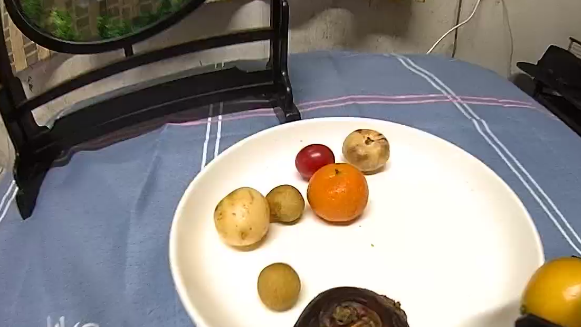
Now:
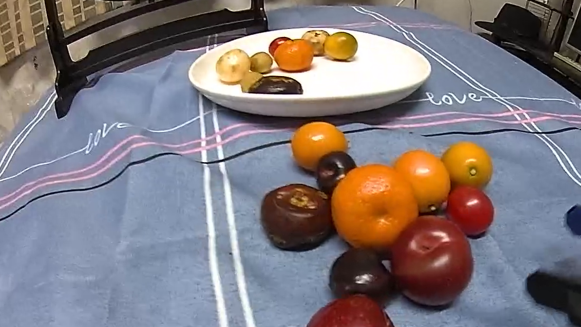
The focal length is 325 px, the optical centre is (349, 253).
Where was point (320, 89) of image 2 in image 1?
[382, 280]
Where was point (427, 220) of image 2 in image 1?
out of view
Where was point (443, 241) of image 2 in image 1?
out of view
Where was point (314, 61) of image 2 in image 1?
[365, 191]
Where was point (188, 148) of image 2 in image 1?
out of view
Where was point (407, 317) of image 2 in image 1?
out of view
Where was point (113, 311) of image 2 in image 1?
out of view
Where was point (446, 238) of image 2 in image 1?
out of view
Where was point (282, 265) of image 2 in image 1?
out of view
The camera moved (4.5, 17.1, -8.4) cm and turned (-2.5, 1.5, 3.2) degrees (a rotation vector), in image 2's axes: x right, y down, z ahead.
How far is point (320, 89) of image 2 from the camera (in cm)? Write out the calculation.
Same point in image 1: (382, 280)
Lens distortion: too large to triangulate
Estimated depth ≈ 29.4 cm
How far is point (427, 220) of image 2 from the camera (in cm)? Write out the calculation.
Same point in image 1: out of view, so can't triangulate
Estimated depth ≈ 14.7 cm
